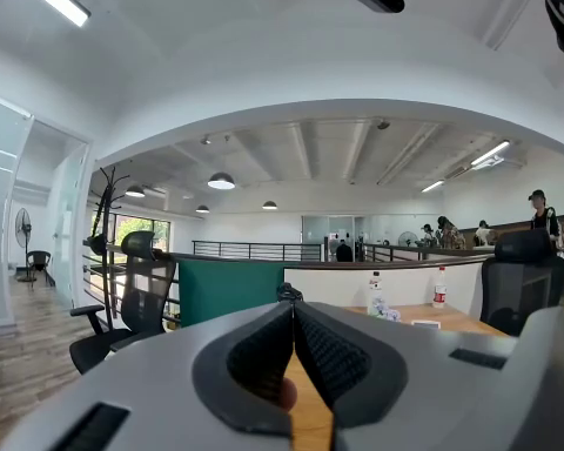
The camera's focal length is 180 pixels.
Question: How much distance separates the camera from the spot at pixel <147, 294>?
[A] 2.9 feet [B] 2.0 feet [C] 1.3 feet
Answer: A

Question: If I'm looking through this camera, how far away is the spot at pixel <316, 102>?
[A] 1.3 feet [B] 3.6 feet [C] 5.9 feet [D] 2.2 feet
Answer: B

Question: At what distance from the camera does the spot at pixel <223, 207> appear?
[A] 40.1 feet [B] 18.0 feet [C] 12.1 feet [D] 26.9 feet
Answer: B

Question: Looking at this photo, what's the depth of the spot at pixel <421, 136>?
[A] 4.8 feet [B] 9.3 feet
Answer: B

Question: Straight-line distance, the spot at pixel <279, 119> to the spot at pixel <316, 102>?
[A] 1.1 feet [B] 0.6 feet
Answer: A

Question: How far back is the spot at pixel <289, 204> relative to the spot at pixel <430, 102>, as seen by the camera?
[A] 26.2 feet [B] 14.2 feet [C] 48.3 feet
Answer: B

Question: what depth is the spot at pixel <279, 119> at
[A] 2.5 feet [B] 4.2 feet
Answer: B

